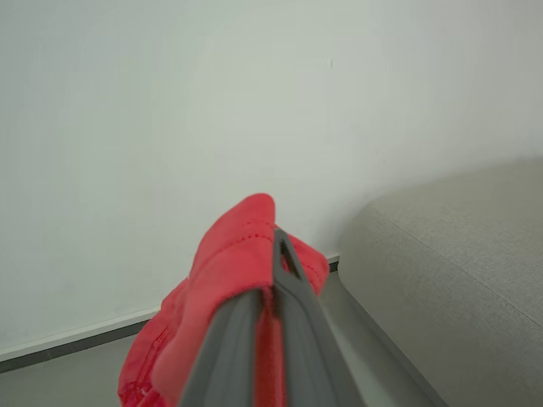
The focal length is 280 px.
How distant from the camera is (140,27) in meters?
0.434

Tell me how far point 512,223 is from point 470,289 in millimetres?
169

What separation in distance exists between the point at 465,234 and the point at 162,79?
0.598m

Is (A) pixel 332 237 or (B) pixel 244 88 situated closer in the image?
(B) pixel 244 88

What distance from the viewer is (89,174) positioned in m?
0.493

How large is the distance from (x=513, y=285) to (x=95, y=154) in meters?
0.709

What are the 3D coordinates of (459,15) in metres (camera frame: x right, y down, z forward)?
(0.445, -0.448, 0.669)

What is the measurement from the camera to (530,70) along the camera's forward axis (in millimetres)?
868

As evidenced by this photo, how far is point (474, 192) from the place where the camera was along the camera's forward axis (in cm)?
60.1

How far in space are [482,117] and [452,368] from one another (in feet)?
2.528

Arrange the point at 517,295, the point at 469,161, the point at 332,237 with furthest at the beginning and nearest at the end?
the point at 469,161
the point at 332,237
the point at 517,295

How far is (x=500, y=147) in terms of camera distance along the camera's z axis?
0.983 meters

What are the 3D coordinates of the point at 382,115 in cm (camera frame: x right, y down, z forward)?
(27.5, -22.1, 70.8)

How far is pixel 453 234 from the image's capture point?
1.643 feet

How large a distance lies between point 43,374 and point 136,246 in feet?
1.270

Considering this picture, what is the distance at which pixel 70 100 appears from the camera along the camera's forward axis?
434 mm

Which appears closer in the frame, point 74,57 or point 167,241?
point 74,57

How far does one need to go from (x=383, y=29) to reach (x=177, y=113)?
474 mm

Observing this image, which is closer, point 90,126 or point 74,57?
point 74,57

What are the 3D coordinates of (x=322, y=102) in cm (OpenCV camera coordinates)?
(11.1, -22.5, 62.6)

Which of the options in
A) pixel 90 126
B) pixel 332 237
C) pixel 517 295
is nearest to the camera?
pixel 517 295

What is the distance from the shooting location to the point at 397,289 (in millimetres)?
534

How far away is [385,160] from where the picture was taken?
785 mm
